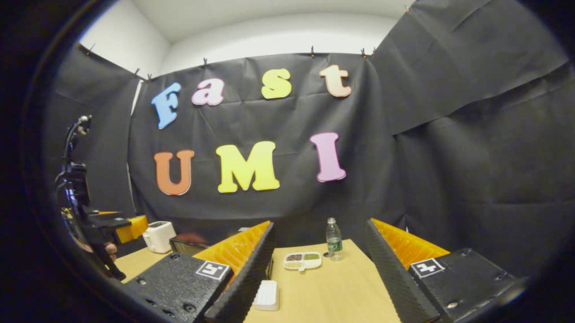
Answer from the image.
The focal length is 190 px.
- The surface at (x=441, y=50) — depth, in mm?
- Maybe 436 millimetres.
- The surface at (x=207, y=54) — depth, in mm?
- Maybe 1264 millimetres.
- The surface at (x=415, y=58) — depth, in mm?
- Maybe 626 millimetres.
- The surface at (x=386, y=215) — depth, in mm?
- Maybe 924 millimetres.
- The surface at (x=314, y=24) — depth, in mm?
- Maybe 1287 millimetres.
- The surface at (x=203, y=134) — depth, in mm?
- Maybe 1047 millimetres.
